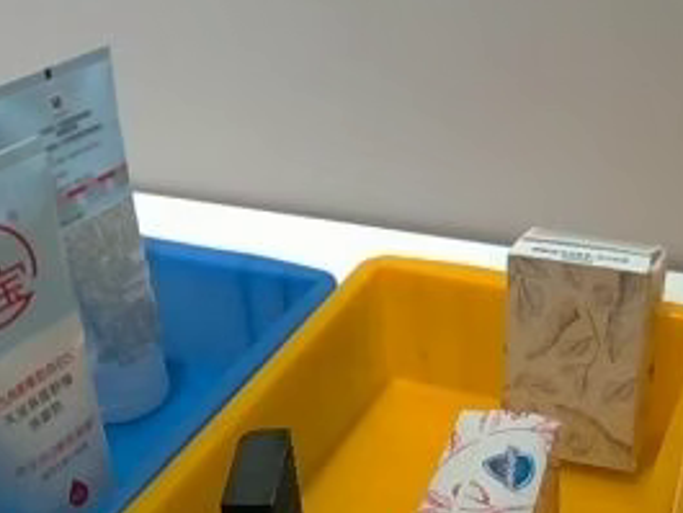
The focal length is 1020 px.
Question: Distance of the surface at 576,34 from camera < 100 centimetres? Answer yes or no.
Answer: Yes

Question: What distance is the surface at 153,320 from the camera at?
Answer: The surface at 153,320 sits about 45.8 centimetres away.

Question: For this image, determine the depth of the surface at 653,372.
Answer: About 39.7 centimetres.

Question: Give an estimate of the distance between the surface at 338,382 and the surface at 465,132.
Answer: Roughly 19.9 centimetres.

